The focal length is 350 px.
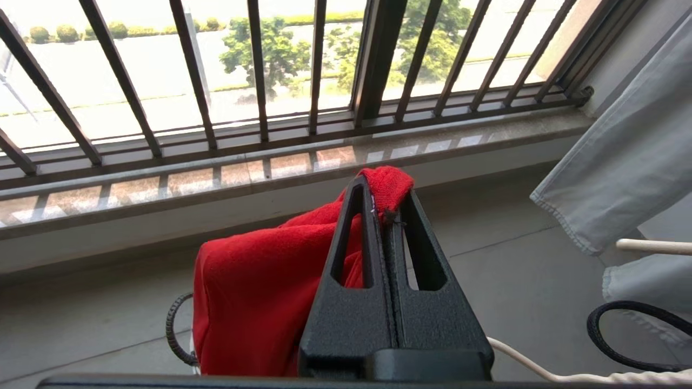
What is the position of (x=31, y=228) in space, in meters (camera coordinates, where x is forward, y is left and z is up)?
(0.788, 0.714, -0.063)

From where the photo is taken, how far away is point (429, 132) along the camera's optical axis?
111.3cm

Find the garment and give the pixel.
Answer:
[254,292]

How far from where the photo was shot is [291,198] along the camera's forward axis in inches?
40.50

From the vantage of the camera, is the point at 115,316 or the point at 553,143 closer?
the point at 115,316

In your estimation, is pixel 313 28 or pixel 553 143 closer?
pixel 313 28

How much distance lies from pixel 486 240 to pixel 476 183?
237 millimetres

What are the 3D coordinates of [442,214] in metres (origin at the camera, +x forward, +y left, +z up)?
(1.280, -0.349, -0.053)

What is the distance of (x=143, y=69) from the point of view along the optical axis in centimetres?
72.6

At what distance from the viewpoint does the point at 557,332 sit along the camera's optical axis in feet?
3.581

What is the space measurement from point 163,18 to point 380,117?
599 millimetres

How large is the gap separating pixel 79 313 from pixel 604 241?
4.222 ft

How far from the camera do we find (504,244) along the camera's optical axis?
124.2 centimetres

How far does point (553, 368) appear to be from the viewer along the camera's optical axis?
3.359 ft

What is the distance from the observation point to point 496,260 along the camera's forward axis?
47.34 inches

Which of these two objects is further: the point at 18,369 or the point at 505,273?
the point at 505,273

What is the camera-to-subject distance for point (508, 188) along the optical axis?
138.3 centimetres

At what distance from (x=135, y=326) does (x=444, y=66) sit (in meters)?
1.113
